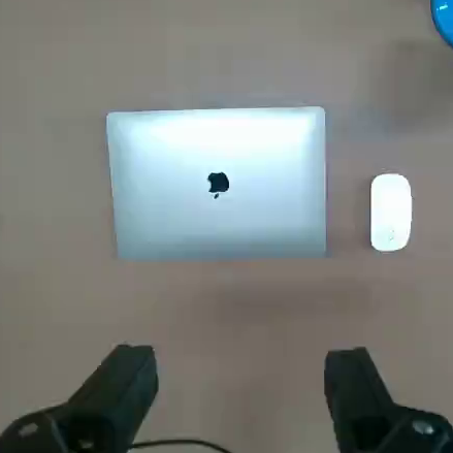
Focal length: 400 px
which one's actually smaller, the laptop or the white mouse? white mouse
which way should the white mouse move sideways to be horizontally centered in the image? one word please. left
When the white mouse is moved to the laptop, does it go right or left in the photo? left
